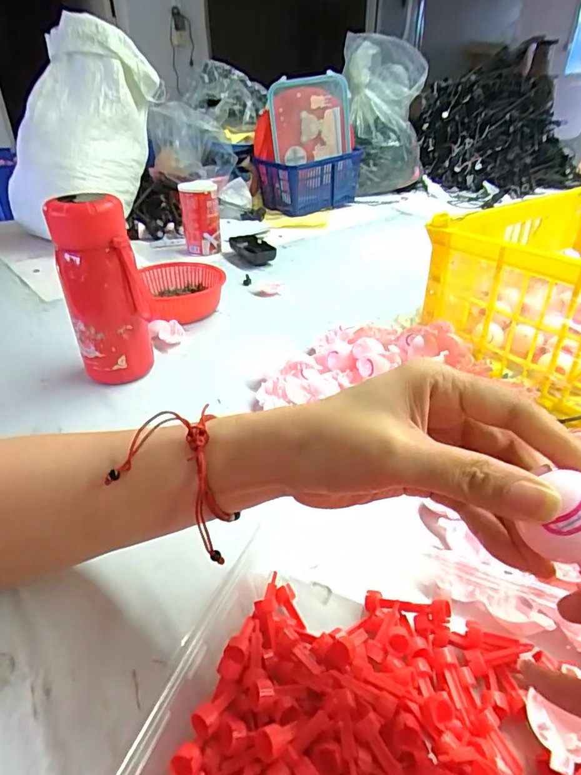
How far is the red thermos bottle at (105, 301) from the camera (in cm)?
46.2
